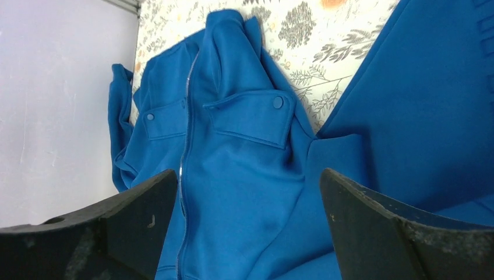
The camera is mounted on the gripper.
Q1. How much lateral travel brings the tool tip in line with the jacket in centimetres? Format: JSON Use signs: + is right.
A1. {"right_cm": -4}

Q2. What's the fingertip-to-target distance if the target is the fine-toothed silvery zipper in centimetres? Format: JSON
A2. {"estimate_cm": 31}

